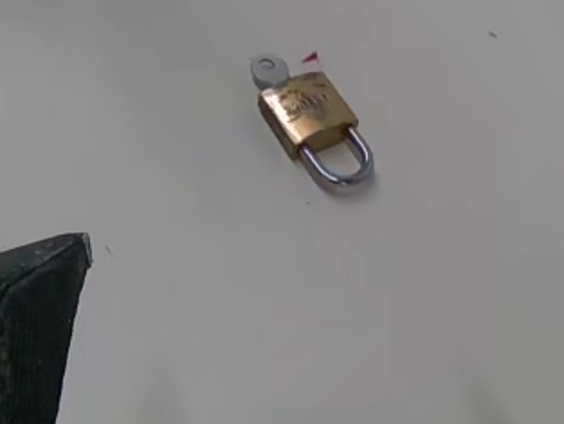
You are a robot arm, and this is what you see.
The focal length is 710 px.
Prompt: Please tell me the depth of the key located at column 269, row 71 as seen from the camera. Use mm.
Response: 235 millimeters

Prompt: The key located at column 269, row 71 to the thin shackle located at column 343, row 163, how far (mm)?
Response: 41 millimeters

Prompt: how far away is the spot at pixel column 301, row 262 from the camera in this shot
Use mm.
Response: 203 millimeters

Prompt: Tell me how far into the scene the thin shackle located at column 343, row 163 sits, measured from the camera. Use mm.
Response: 222 millimeters

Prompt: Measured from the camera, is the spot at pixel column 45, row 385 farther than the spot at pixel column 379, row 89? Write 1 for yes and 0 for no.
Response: 0

